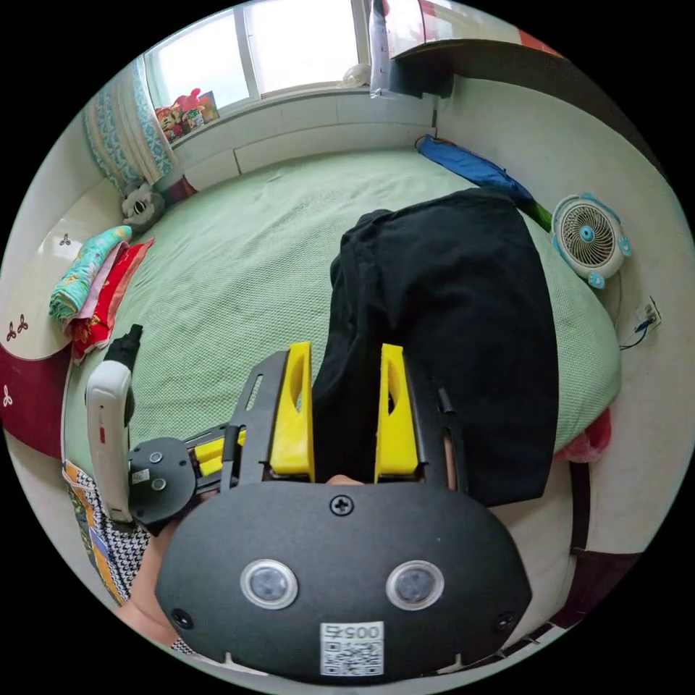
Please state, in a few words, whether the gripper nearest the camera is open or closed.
It is open.
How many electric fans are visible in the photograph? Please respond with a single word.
One
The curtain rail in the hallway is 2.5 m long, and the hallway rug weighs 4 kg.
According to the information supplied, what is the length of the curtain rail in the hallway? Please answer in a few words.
2.5 m long
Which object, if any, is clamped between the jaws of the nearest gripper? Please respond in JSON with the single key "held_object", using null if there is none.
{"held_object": null}
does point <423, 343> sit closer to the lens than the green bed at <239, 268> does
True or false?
True.
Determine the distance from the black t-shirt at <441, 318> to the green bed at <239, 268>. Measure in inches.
Approximately 20.1 in.
